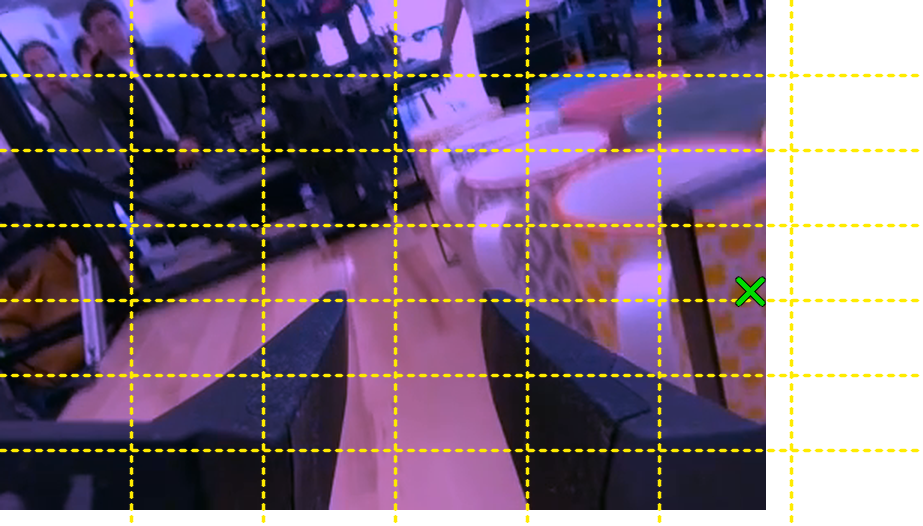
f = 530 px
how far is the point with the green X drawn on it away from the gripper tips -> 0.137 metres
